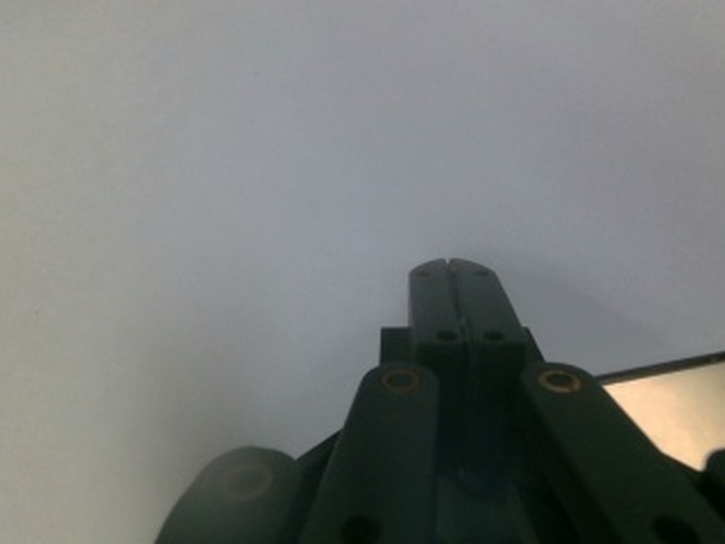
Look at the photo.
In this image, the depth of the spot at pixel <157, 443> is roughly 0.121 m.
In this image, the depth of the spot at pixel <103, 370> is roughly 0.132 m.
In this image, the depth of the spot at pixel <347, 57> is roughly 0.145 m.
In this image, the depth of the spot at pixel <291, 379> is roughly 0.117 m.
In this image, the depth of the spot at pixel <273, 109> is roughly 0.146 m.
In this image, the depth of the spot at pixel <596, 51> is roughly 0.123 m.
